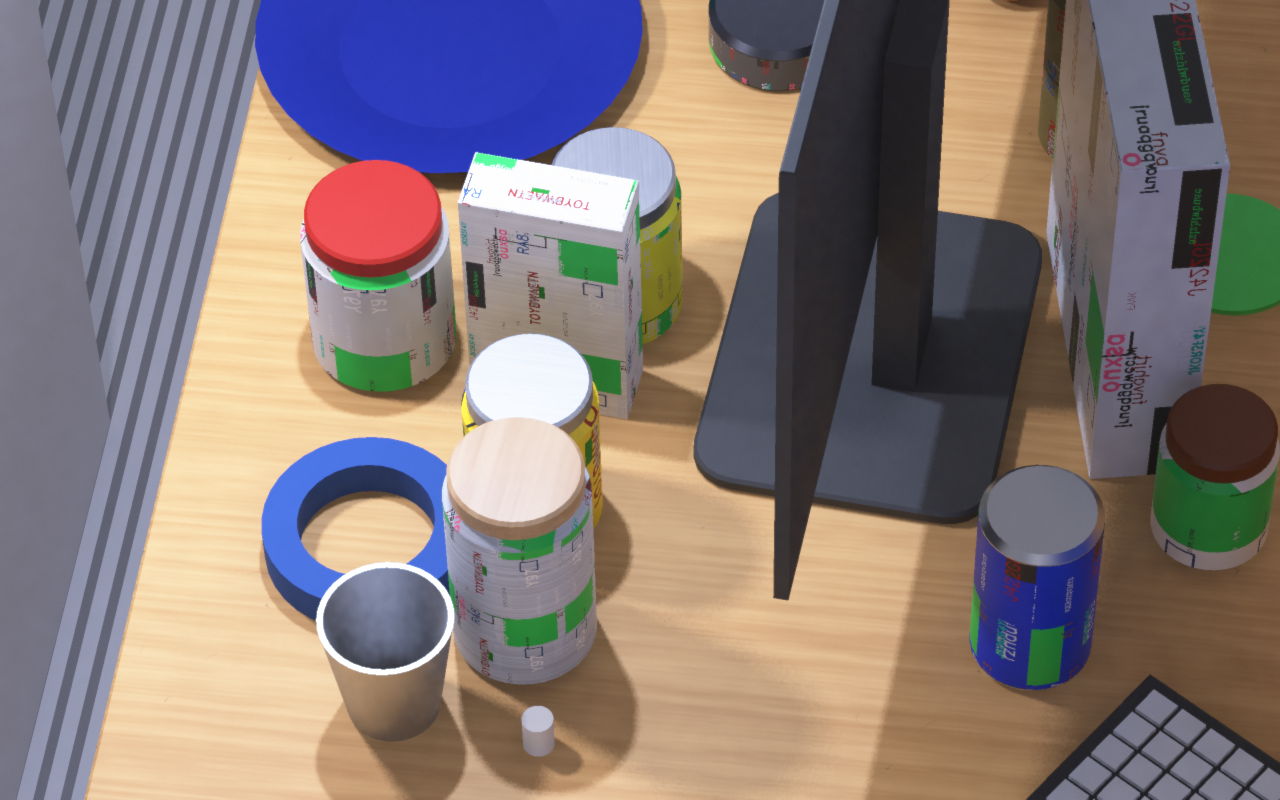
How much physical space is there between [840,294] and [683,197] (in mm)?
344

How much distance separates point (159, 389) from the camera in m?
3.578

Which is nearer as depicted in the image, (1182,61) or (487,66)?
(1182,61)

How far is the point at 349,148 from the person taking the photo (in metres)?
2.667

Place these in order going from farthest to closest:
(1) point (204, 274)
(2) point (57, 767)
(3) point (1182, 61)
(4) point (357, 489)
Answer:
(1) point (204, 274) → (2) point (57, 767) → (4) point (357, 489) → (3) point (1182, 61)

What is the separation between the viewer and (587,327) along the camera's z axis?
250.6cm

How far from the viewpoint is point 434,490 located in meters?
2.504

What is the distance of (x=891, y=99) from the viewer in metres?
2.373

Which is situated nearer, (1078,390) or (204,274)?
(1078,390)

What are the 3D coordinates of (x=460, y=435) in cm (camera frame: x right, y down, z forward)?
(-10.1, 2.0, 255.8)

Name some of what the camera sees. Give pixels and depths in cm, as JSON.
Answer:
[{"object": "box", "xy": [1134, 219], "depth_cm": 235.7}, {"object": "monitor", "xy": [911, 315], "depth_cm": 250.7}]

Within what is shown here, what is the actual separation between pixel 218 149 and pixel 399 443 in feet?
4.098

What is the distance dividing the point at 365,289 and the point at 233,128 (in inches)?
50.06

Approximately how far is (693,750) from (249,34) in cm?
151.8

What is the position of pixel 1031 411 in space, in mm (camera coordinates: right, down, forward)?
(221, 7, 2562)

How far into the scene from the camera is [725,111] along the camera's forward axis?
2.707 metres

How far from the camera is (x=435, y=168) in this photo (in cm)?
265.6

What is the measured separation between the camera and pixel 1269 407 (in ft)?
8.017
